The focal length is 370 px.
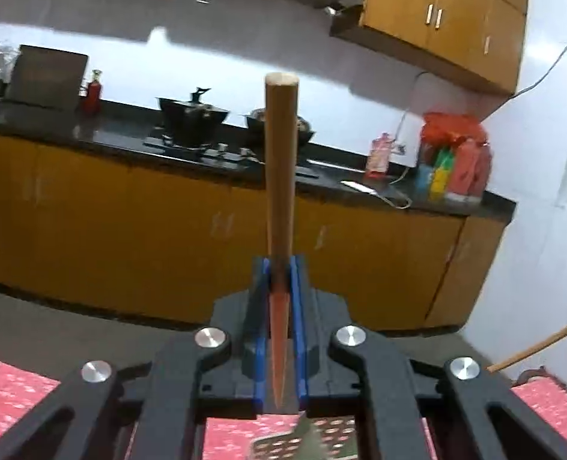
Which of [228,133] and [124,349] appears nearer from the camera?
[124,349]

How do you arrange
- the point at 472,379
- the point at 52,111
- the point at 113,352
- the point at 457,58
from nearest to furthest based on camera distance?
the point at 472,379 < the point at 113,352 < the point at 52,111 < the point at 457,58

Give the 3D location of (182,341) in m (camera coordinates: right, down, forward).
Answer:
(-0.023, 0.026, 0.079)

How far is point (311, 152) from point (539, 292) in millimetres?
1475

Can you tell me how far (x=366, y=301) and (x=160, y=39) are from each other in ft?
5.361

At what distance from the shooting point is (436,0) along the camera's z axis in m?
1.473

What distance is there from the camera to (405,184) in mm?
1976

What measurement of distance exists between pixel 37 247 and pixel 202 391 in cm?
152.9

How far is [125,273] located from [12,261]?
516 millimetres

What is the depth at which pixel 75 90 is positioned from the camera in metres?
1.511

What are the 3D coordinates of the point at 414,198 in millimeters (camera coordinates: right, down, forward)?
(617, -135, 1660)

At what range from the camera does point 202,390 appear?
7.1cm

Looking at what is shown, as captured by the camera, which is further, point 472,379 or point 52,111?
point 52,111

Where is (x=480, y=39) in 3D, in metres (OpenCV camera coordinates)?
(1.095, -0.996, 1.608)

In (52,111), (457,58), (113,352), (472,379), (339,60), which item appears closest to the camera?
(472,379)

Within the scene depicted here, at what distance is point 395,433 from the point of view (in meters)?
0.055

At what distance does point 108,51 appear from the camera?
153.0cm

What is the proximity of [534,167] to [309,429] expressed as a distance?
6.485 ft

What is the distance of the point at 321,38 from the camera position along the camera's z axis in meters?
1.775

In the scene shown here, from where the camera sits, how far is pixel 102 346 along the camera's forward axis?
1306 millimetres

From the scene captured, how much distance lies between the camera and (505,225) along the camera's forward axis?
1.839 metres

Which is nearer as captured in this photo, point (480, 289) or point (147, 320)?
point (147, 320)

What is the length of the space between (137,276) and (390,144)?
148.1 cm
